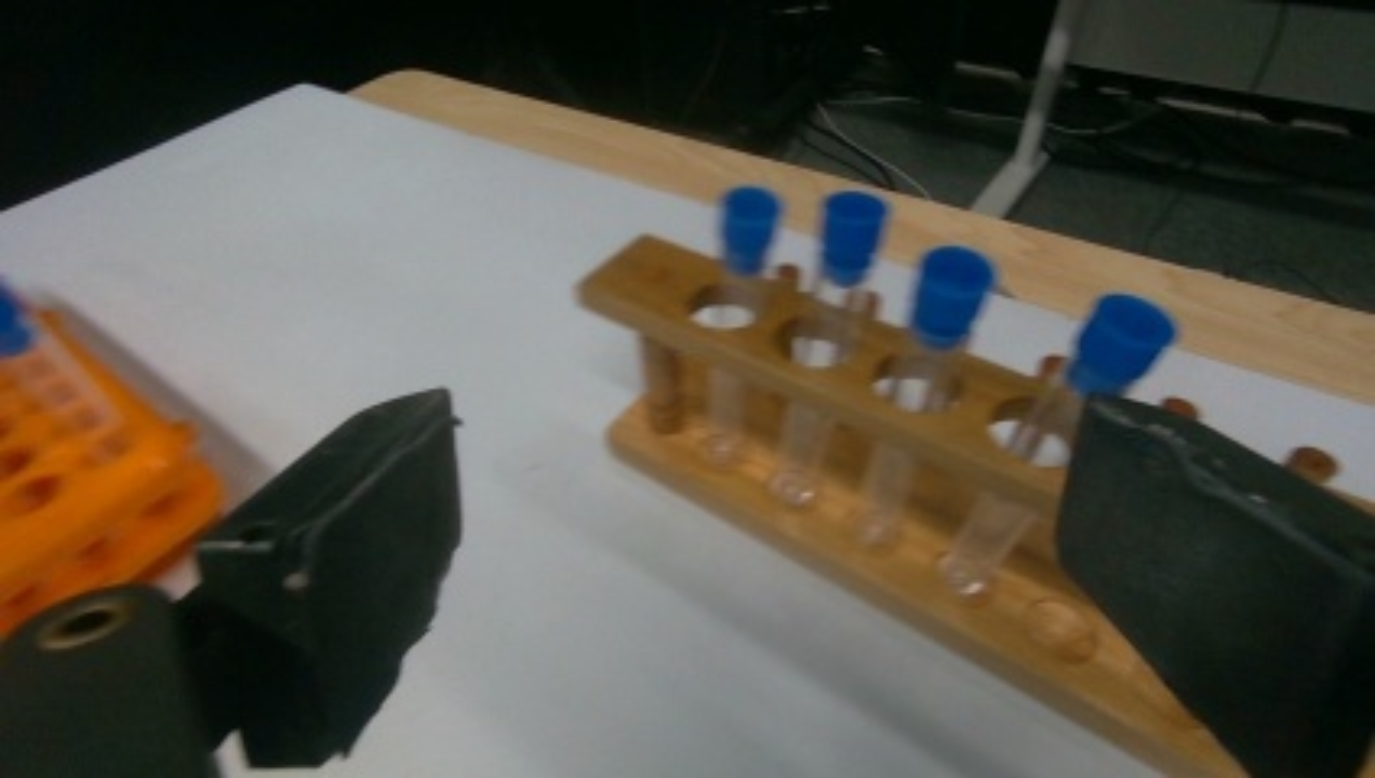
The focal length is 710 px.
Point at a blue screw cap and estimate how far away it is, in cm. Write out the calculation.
Pixel: (851, 209)
Edges: (851, 284), (857, 193)
Span in the image = sqrt((857 - 851)**2 + (284 - 193)**2) = 91 px
Actual span ~ 2.2 cm
Distance from the camera = focal length * actual span / span in the image = 710 * 2.2 / 91 = 17.2 cm
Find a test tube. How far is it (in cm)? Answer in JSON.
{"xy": [1130, 329], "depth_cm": 14.0}
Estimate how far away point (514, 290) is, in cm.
36.4
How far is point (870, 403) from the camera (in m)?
0.179
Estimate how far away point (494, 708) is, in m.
0.215
